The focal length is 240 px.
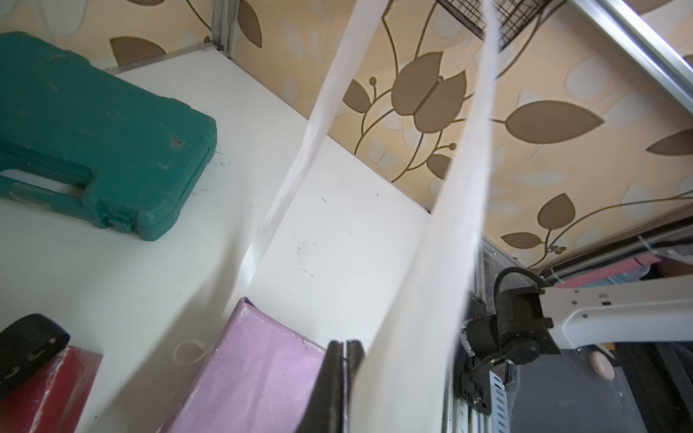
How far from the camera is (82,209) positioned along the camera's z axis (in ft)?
0.820

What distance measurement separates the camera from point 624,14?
0.342 meters

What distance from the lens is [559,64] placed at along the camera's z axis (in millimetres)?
419

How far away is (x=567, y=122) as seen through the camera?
0.463 metres

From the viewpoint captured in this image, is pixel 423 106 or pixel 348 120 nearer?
pixel 423 106

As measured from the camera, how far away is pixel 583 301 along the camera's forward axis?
30.9 centimetres

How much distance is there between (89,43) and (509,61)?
695 millimetres

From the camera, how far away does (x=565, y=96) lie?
0.441m

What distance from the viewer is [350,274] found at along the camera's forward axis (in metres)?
0.407

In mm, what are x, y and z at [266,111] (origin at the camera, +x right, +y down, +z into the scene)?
(-169, -209, 513)

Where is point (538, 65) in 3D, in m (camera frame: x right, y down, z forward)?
(0.344, -0.251, 0.429)

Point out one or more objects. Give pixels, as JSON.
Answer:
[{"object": "ribbon", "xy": [442, 232]}]

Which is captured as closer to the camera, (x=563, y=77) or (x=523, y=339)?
(x=523, y=339)

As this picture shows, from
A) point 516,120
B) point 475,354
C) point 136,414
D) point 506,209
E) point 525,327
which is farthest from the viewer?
point 506,209

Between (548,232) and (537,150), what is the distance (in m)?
0.222

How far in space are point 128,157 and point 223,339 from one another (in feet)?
0.753

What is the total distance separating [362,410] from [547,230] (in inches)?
29.23

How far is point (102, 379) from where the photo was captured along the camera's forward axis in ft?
0.727
